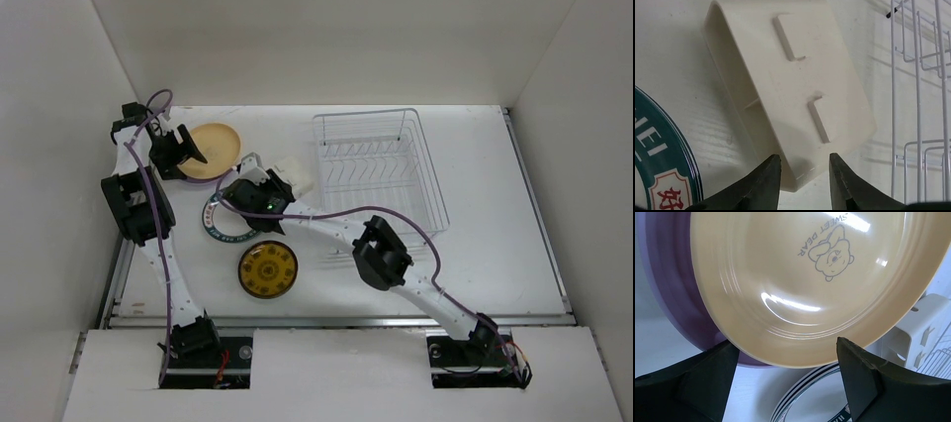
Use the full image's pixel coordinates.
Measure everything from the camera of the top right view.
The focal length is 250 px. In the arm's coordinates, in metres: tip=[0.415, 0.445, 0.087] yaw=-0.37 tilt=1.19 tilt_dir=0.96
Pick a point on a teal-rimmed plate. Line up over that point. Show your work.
Teal-rimmed plate: pixel (646, 144)
Where the gripper would land: (799, 160)
Offset right in the image ≈ -0.082 m
Offset up in the image ≈ 0.006 m
Image right, in the arm's axes = (cos(yaw), sin(yaw)) = (cos(-0.37), sin(-0.37)) = (0.932, -0.362)
Image up, in the arm's axes = (-sin(yaw), cos(yaw)) = (0.362, 0.932)
Move = offset right × image right + offset up × image up = -0.082 × (0.932, -0.362) + 0.006 × (0.362, 0.932) = (-0.074, 0.035) m
Goal = tip + move = (0.415, 0.445) + (-0.074, 0.035) = (0.341, 0.480) m
Distance to move = √((-0.074)² + 0.035²) = 0.082 m
Lined up before the move (within 0.02 m)? 0.082 ≥ 0.02, so no
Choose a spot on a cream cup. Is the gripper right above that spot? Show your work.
Cream cup: pixel (793, 92)
Where the gripper would land: (799, 160)
Offset right in the image ≈ -0.006 m
Offset up in the image ≈ 0.042 m
Image right, in the arm's axes = (cos(yaw), sin(yaw)) = (cos(-0.37), sin(-0.37)) = (0.932, -0.362)
Image up, in the arm's axes = (-sin(yaw), cos(yaw)) = (0.362, 0.932)
Move = offset right × image right + offset up × image up = -0.006 × (0.932, -0.362) + 0.042 × (0.362, 0.932) = (0.010, 0.041) m
Goal = tip + move = (0.415, 0.445) + (0.010, 0.041) = (0.425, 0.486) m
Distance to move = √(0.010² + 0.041²) = 0.042 m
Lined up (within 0.02 m)? 0.042 ≥ 0.02, so no
